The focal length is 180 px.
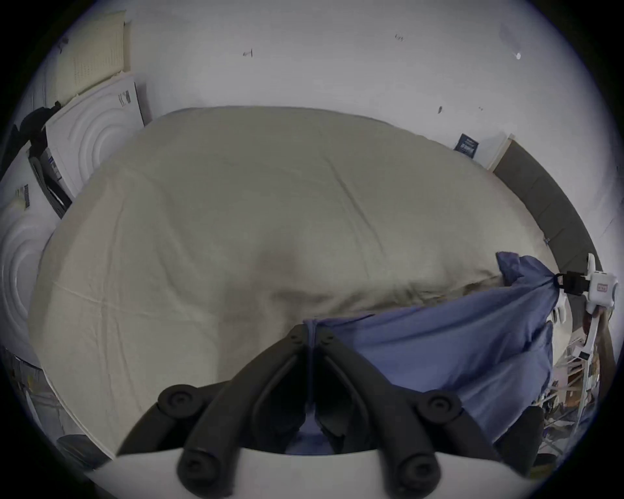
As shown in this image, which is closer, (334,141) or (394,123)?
(334,141)

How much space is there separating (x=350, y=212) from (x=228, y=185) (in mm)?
207

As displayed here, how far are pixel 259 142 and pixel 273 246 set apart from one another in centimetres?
30.9

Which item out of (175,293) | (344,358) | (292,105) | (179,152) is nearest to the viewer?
(344,358)

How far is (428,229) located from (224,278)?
327 mm

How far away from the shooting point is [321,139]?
43.2 centimetres

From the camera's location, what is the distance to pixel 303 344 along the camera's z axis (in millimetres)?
87

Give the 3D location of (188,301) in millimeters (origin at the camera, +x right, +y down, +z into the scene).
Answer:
(-141, 58, 173)

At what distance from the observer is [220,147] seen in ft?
1.166

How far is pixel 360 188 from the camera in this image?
316mm

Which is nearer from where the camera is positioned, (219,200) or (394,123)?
(219,200)

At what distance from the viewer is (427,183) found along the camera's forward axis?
1.275ft

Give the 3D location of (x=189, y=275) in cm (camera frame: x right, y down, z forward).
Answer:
(-14.9, 3.0, 19.0)

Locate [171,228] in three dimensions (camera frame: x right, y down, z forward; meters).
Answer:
(-0.207, -0.032, 0.219)

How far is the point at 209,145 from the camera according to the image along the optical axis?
1.186ft

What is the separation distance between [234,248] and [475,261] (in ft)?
1.358

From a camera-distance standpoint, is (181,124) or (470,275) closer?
(470,275)

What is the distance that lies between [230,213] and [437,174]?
56.4cm

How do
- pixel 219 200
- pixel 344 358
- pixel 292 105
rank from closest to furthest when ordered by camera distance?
1. pixel 344 358
2. pixel 219 200
3. pixel 292 105

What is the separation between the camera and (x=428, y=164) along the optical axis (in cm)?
48.0

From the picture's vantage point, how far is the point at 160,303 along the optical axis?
0.539ft

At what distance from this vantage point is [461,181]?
1.535 ft

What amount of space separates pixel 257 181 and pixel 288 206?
0.083 meters
